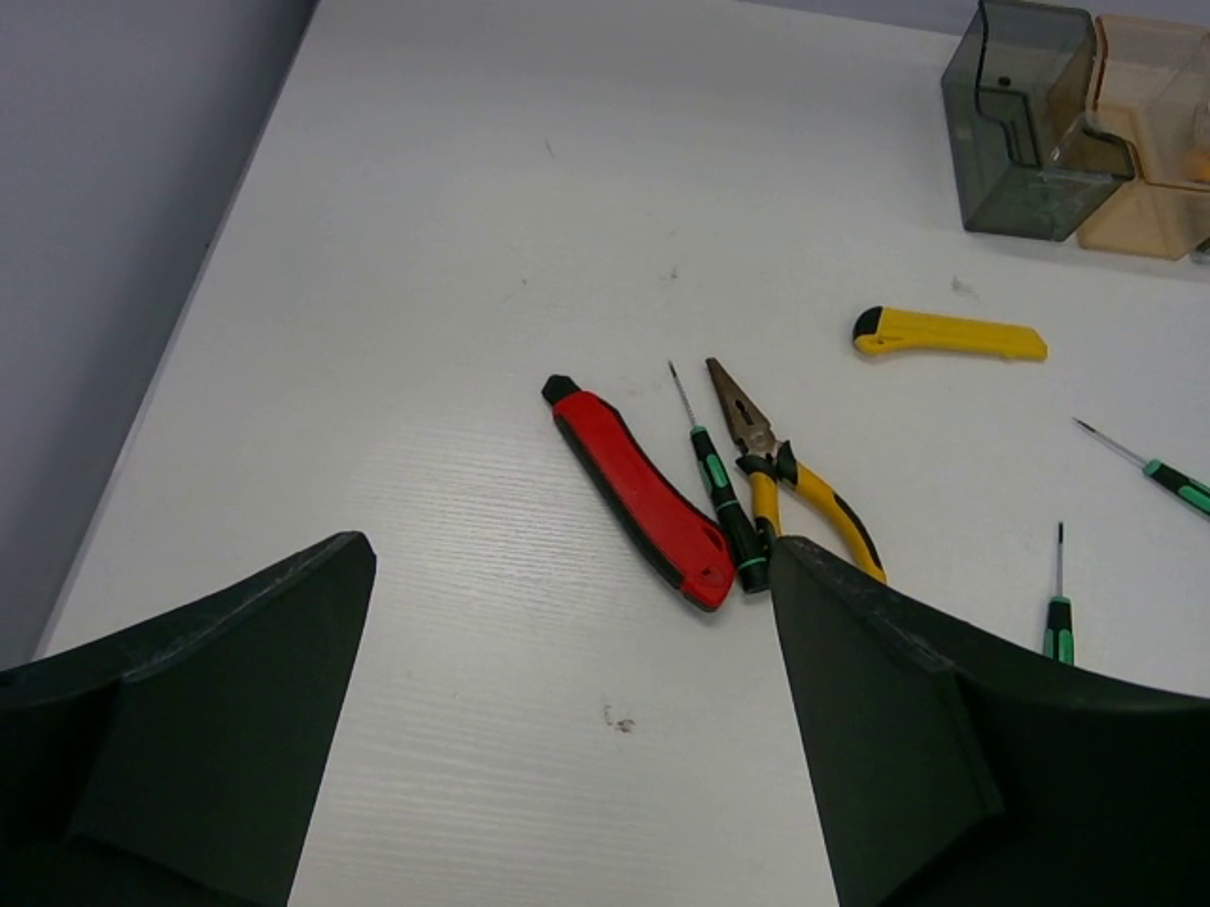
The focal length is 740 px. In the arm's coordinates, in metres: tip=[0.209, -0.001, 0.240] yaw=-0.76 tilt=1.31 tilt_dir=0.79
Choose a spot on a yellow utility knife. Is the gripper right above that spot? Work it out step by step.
Yellow utility knife: pixel (883, 329)
Spot straight below the gripper: (552, 698)
Error right in the image ≈ 0.194 m
Error up in the image ≈ 0.214 m
Image right, in the arm's axes = (cos(yaw), sin(yaw)) = (cos(-0.76), sin(-0.76)) = (0.725, -0.689)
Image up, in the arm's axes = (-sin(yaw), cos(yaw)) = (0.689, 0.725)
Move = error right × image right + error up × image up = 0.194 × (0.725, -0.689) + 0.214 × (0.689, 0.725) = (0.288, 0.021) m
Target = tip + move = (0.209, -0.001) + (0.288, 0.021) = (0.497, 0.020) m
Length of the move = √(0.288² + 0.021²) = 0.289 m
Lined up (within 0.02 m)? 0.289 ≥ 0.02, so no
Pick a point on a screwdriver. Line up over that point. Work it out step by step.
Screwdriver: pixel (745, 547)
Spot straight below the gripper: (552, 698)
Error right in the image ≈ 0.096 m
Error up in the image ≈ 0.073 m
Image right, in the arm's axes = (cos(yaw), sin(yaw)) = (cos(-0.76), sin(-0.76)) = (0.725, -0.689)
Image up, in the arm's axes = (-sin(yaw), cos(yaw)) = (0.689, 0.725)
Move = error right × image right + error up × image up = 0.096 × (0.725, -0.689) + 0.073 × (0.689, 0.725) = (0.120, -0.013) m
Target = tip + move = (0.209, -0.001) + (0.120, -0.013) = (0.329, -0.014) m
Length of the move = √(0.120² + (-0.013)²) = 0.121 m
Lined up to begin with (within 0.02 m)? 0.121 ≥ 0.02, so no
